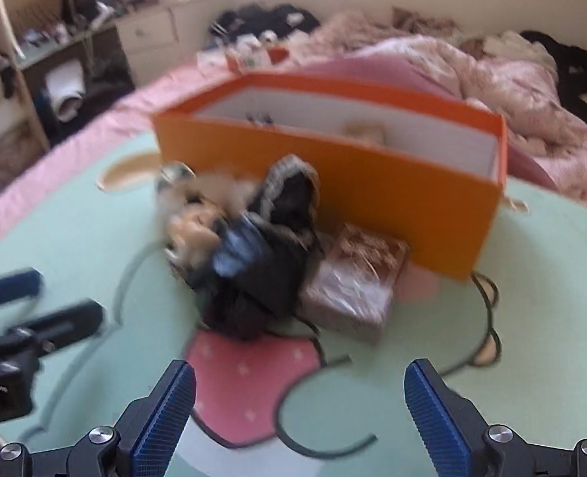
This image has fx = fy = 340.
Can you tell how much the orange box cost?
I can't tell what the orange box cost from this photo.
i need the depth for pixel x=480, y=14
A rough figure will do.
92 cm, roughly.
Estimate depth: the brown wrapped packet at x=350, y=280. A rough figure will do.
Estimated at 16 cm.
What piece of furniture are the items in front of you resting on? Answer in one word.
Table
Who's farther from the camera here, pixel x=575, y=217 or the black pouch at x=255, y=258?
Pixel x=575, y=217 sits farther back.
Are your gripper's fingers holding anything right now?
No, your gripper's fingers are open and empty.
